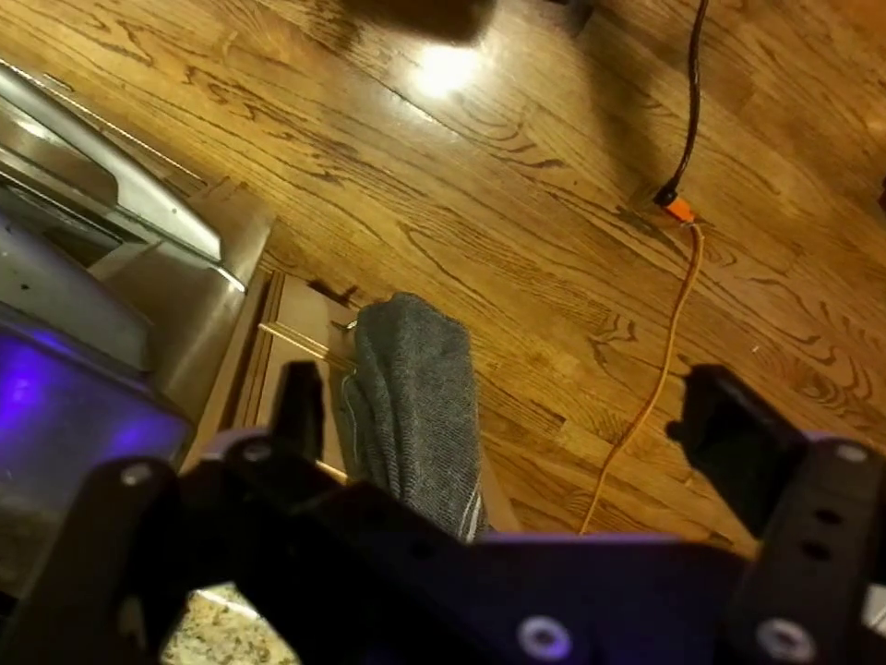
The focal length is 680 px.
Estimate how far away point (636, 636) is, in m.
0.080
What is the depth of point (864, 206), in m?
1.290
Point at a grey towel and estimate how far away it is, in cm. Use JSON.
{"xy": [419, 405], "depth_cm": 61.4}
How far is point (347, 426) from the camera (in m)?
0.676
